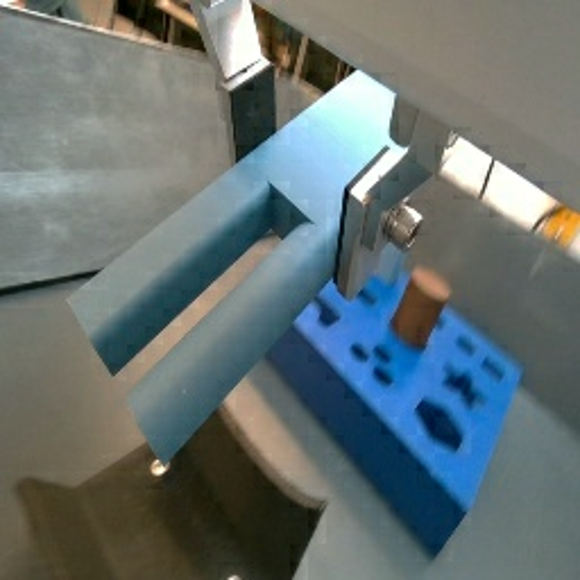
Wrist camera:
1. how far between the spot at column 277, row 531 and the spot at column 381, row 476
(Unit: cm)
around 12 cm
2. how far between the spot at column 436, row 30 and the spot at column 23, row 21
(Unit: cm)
around 44 cm
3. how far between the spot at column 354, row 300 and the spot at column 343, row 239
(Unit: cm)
around 29 cm
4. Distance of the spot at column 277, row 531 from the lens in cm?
around 21 cm
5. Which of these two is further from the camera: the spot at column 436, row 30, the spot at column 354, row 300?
the spot at column 354, row 300
